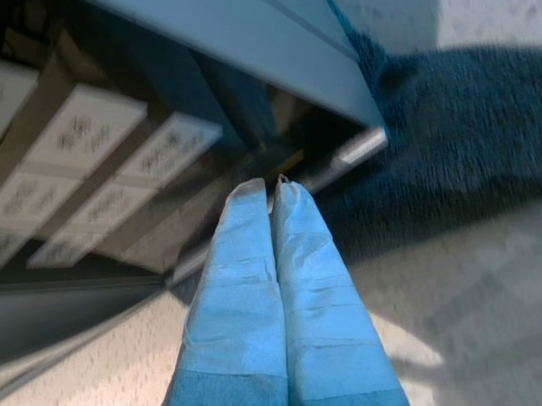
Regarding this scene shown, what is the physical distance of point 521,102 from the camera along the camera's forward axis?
13.8cm

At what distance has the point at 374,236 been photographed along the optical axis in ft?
0.556

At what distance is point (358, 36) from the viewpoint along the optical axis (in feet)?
0.532

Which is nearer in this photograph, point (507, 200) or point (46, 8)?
point (46, 8)

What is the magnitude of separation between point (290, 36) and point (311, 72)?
0.39 inches

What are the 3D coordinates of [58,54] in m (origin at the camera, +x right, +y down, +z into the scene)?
(-0.032, -0.022, 0.066)

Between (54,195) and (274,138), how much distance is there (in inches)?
2.16

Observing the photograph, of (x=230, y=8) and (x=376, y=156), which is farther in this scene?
(x=376, y=156)

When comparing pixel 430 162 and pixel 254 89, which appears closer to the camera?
pixel 254 89

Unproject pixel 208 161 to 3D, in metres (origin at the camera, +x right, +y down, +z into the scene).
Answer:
(-0.016, -0.010, 0.114)

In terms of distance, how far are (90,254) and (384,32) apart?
0.439ft

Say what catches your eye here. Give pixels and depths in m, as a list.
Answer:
- dark blue cloth (475, 128): 0.143 m

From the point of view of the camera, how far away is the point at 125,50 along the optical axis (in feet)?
0.236

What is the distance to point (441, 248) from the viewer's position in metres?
0.160

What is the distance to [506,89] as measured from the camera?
5.50 inches

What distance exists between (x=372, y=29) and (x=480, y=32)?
0.039m

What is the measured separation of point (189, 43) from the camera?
0.076 meters

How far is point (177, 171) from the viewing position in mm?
112
